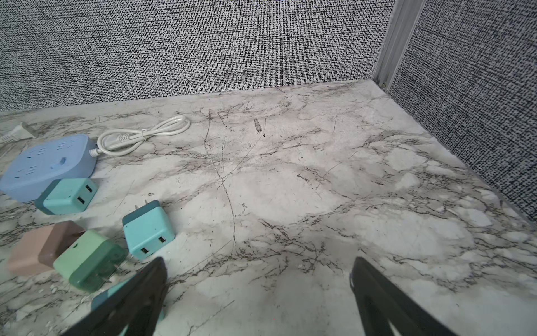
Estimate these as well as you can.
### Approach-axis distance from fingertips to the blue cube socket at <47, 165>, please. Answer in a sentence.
The along-axis distance from the fingertips to the blue cube socket at <47, 165> works out to 17.9 centimetres.

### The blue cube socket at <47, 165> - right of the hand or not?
No.

